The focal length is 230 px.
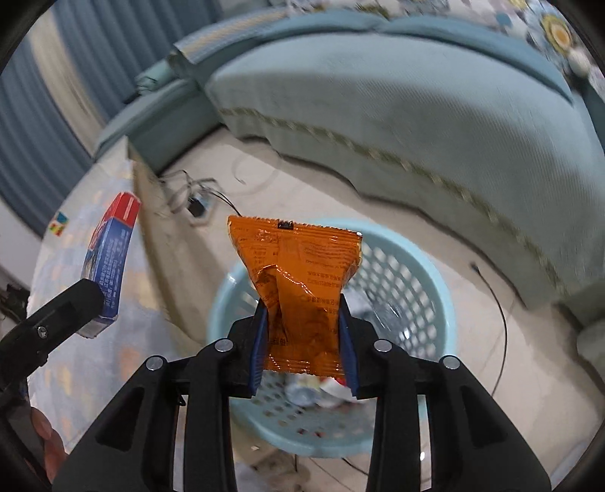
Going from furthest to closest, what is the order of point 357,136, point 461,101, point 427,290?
point 357,136 > point 461,101 > point 427,290

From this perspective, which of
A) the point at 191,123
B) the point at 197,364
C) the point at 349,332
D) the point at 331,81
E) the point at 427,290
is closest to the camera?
the point at 197,364

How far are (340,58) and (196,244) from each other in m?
0.748

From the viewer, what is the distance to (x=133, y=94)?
119.8 cm

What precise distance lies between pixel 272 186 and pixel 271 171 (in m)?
0.093

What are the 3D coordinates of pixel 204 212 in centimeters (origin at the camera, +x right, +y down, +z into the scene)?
(-37.0, -12.8, 81.6)

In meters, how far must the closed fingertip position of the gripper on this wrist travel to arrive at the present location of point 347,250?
0.044

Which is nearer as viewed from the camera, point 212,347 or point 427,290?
point 212,347

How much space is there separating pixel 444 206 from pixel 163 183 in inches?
51.36

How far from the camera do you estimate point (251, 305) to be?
305mm

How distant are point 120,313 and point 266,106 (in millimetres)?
769

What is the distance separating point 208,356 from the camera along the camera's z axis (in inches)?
2.73

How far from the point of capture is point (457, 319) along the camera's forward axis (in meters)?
0.465

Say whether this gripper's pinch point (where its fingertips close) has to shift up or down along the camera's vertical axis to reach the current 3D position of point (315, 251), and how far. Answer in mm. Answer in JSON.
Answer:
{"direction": "up", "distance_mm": 34}

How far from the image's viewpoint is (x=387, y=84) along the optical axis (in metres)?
0.363

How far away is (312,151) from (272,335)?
735 mm

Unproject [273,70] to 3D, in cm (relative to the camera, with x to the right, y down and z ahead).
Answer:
(-9.0, -52.9, 55.2)

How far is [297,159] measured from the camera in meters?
0.897

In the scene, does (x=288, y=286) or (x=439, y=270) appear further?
(x=439, y=270)

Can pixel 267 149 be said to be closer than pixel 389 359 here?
No

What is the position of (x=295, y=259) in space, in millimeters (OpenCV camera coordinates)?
(-4, 7, 121)

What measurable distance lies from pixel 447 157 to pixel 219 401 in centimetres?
51.4

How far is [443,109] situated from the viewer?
31.3 cm

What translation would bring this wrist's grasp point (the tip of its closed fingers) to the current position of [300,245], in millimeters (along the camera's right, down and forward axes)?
(-3, -37, 2)

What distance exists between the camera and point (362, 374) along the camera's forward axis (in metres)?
0.067

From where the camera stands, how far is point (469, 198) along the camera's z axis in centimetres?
41.5

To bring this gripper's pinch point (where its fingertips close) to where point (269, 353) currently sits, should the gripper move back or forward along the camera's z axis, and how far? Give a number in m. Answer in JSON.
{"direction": "back", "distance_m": 0.023}
